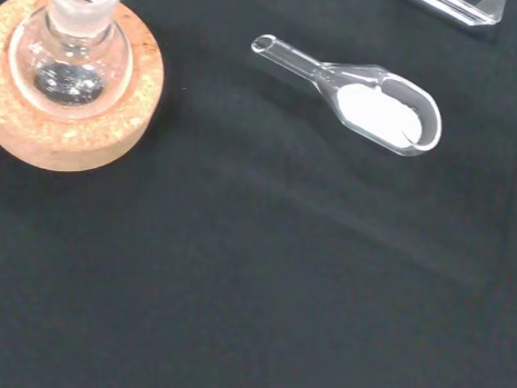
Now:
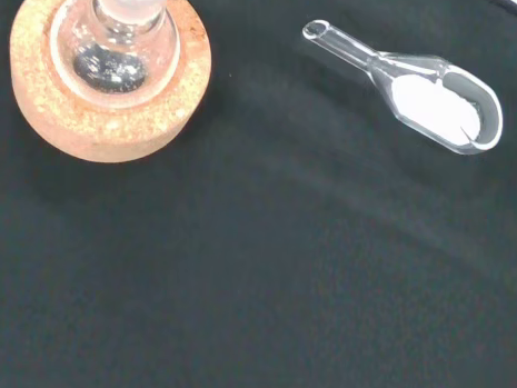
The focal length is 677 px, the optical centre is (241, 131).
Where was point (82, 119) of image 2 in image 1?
[41, 129]
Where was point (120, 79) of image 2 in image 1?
[78, 92]
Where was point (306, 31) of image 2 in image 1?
[254, 45]
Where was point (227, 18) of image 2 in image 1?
[181, 35]
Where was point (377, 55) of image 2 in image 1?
[321, 65]
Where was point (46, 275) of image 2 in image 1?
[10, 278]
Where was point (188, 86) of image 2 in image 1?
[142, 96]
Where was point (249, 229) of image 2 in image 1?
[206, 231]
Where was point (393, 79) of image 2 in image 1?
[338, 88]
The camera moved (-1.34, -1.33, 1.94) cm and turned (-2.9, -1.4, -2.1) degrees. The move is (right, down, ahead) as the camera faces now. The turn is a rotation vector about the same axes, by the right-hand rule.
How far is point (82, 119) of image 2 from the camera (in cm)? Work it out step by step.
Match in image 1: (41, 129)
Lens distortion: small
Without the rotation = (41, 129) rotated by (2.9, 1.4, 2.1) degrees = (59, 88)
Disparity in y = 88 − 119 = -31 px
Pixels from centre = 88 − 131 = -43 px
Depth = (focal length × move down − pixels from centre × move ahead) ÷ disparity = (677 × (-1.33) − (-43) × 1.94) ÷ (-31) = (-900.41 − (-83.42)) ÷ (-31) = -816.99 ÷ (-31) = 26.4 cm
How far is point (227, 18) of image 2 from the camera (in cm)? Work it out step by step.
Match in image 1: (181, 35)
Lens distortion: small
Without the rotation = (181, 35) rotated by (2.9, 1.4, 2.1) degrees = (201, -2)
Disparity in x = 201 − 227 = -26 px
Pixels from centre = 201 − 241 = -40 px
Depth = (focal length × move right − pixels from centre × move ahead) ÷ disparity = (677 × (-1.34) − (-40) × 1.94) ÷ (-26) = (-907.18 − (-77.6)) ÷ (-26) = -829.58 ÷ (-26) = 31.9 cm
